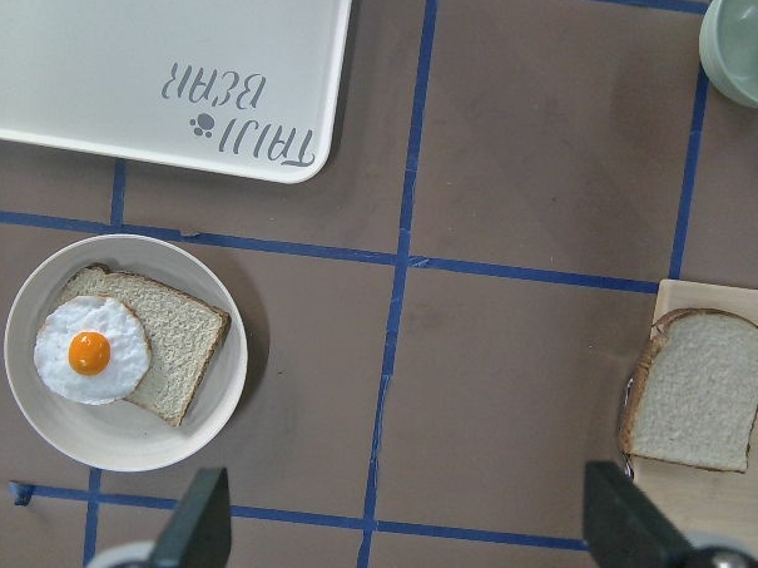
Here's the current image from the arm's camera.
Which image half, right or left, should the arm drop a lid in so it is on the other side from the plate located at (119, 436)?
Right
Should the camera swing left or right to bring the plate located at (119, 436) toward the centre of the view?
Left
